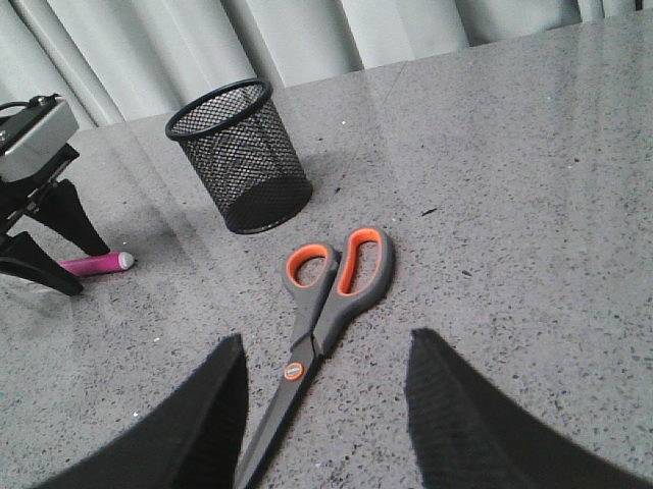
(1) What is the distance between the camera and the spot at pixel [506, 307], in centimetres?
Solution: Its depth is about 26.2 centimetres.
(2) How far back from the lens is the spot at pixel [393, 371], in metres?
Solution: That's 0.255 metres.
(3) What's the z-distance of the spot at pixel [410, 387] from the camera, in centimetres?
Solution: The spot at pixel [410, 387] sits about 11.0 centimetres away.
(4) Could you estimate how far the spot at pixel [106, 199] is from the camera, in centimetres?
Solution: 58.6 centimetres.
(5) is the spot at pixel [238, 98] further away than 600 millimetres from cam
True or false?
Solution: false
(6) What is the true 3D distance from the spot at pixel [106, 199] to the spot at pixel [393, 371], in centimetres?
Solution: Estimated: 45.6 centimetres.
